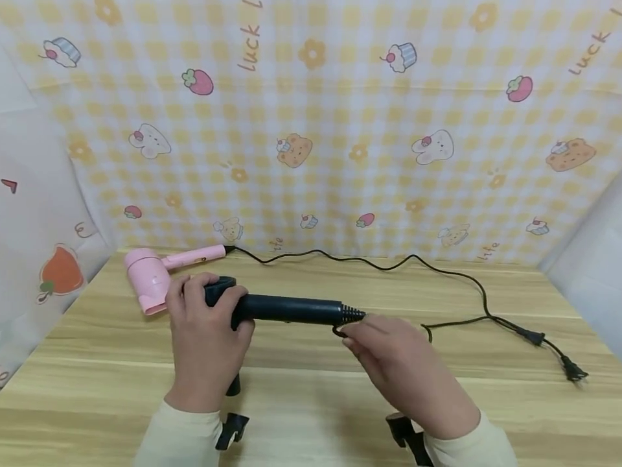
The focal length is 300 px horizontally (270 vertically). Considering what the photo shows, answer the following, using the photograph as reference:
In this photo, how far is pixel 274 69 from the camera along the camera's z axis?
447 mm

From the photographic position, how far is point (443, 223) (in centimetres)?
66.3

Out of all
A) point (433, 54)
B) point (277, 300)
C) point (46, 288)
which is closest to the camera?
point (277, 300)

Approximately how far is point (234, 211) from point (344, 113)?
1.010 feet

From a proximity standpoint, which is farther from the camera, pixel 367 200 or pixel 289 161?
pixel 367 200

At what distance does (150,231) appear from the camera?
0.676 m

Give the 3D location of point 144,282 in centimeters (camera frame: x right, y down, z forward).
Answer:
(-30.4, 9.9, 54.3)

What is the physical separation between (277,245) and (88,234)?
0.392 meters

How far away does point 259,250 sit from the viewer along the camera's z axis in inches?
27.89

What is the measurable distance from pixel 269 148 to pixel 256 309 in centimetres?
31.9

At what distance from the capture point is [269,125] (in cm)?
50.9

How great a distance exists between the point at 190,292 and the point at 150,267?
0.954ft

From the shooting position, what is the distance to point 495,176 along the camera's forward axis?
58.8 centimetres

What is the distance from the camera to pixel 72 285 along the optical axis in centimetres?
56.3

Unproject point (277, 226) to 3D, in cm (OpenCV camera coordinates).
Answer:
(-7.5, -1.6, 66.7)

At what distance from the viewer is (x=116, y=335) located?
0.512m

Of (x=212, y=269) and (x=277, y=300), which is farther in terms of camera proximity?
(x=212, y=269)

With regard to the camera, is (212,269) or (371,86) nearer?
(371,86)

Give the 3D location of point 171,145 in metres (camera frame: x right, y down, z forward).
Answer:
(-0.248, -0.174, 0.531)

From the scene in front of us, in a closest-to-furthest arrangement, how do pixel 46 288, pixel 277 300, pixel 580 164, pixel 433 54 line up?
pixel 277 300, pixel 433 54, pixel 46 288, pixel 580 164

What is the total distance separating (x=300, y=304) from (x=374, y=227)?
0.357 metres

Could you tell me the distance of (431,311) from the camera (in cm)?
59.7

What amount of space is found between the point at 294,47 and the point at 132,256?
1.631 ft
